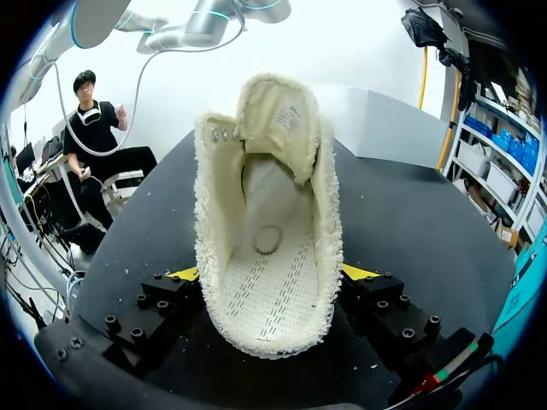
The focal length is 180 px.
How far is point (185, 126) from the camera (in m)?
1.245
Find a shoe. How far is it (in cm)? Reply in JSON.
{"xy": [268, 255], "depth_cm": 12.5}
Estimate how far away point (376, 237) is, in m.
0.158
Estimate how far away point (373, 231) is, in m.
0.165
